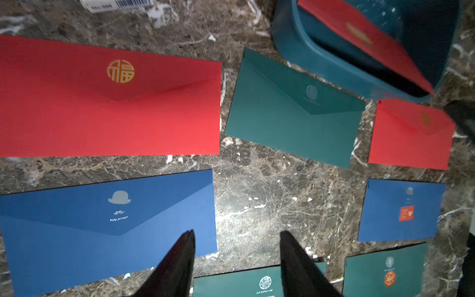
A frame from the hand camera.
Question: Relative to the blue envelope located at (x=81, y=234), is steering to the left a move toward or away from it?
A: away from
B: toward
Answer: B: toward

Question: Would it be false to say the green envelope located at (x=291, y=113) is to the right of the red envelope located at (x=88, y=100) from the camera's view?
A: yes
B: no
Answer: B: no

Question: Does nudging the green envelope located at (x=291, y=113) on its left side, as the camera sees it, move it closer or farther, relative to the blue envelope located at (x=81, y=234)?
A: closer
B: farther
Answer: B: farther

